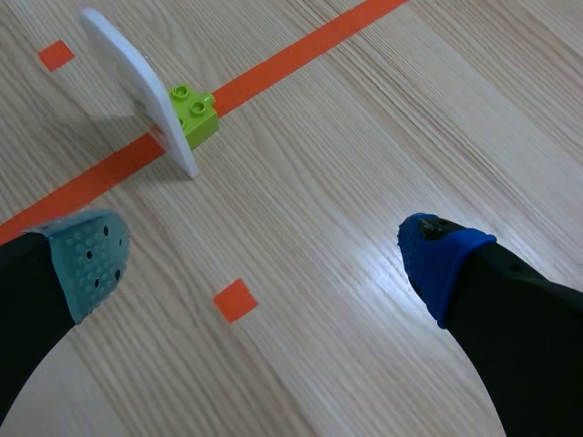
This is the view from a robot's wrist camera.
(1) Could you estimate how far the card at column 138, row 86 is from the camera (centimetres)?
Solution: 16.1 centimetres
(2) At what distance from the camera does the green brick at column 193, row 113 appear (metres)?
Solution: 0.219 metres
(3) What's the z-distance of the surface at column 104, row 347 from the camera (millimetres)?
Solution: 198 millimetres
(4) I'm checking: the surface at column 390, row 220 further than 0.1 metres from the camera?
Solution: Yes
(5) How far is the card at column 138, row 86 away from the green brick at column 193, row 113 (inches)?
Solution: 2.3 inches
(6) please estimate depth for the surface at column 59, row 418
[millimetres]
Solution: 187 millimetres
